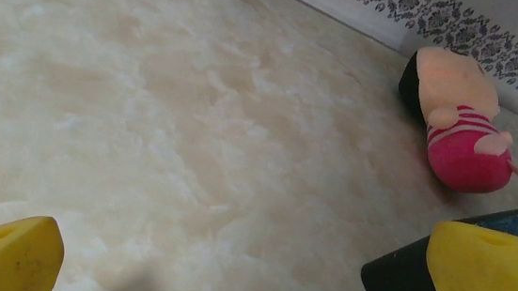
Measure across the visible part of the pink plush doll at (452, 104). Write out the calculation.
True size ≈ 16.8 cm
Edges: (431, 48), (485, 191)
Apparent size = √((485 - 431)² + (191 - 48)²) = 153 px
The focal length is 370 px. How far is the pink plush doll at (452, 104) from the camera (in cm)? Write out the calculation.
Depth = focal length × true size / apparent size = 370 × 16.8 / 153 = 40.6 cm
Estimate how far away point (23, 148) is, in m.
0.220
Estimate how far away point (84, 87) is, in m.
0.267
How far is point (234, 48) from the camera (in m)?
0.381
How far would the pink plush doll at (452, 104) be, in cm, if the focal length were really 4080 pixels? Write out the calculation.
Depth = focal length × true size / apparent size = 4080 × 16.8 / 153 = 448.0 cm
